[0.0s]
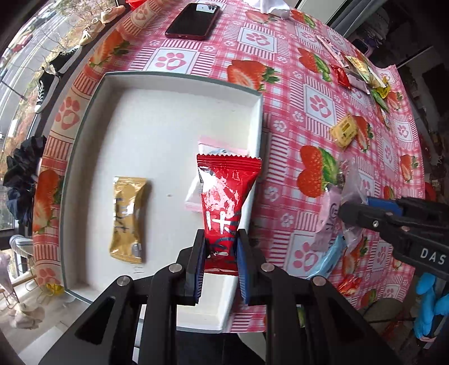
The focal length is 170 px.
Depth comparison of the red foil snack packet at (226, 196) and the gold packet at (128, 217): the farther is the gold packet.
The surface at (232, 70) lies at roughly 8.3 in from the camera.
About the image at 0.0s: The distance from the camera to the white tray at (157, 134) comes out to 7.3 in.
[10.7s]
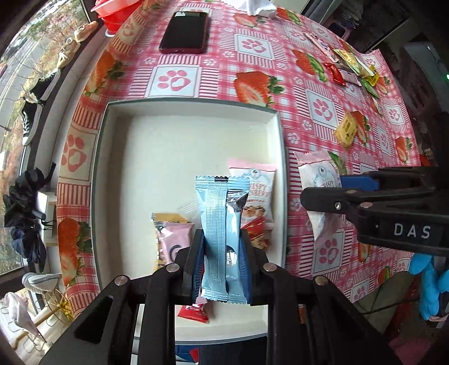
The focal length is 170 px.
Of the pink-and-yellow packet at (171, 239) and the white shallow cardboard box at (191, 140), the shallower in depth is the pink-and-yellow packet.
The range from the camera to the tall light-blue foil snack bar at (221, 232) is 4.4 in.
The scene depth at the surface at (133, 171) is 7.2 in.
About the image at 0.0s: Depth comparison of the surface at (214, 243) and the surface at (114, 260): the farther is the surface at (114, 260).
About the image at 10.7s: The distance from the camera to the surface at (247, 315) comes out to 7.5 in.
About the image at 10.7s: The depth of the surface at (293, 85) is 9.2 in.
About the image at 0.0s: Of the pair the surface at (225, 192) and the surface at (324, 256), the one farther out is the surface at (324, 256).
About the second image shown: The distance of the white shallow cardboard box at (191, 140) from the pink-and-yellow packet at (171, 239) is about 4.5 in.
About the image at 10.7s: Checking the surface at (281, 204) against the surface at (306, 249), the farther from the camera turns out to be the surface at (306, 249).
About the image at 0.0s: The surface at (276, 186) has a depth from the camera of 8.1 in.
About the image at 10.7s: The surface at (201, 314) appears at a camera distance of 6.4 in.
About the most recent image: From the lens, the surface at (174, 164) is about 7.5 in away.
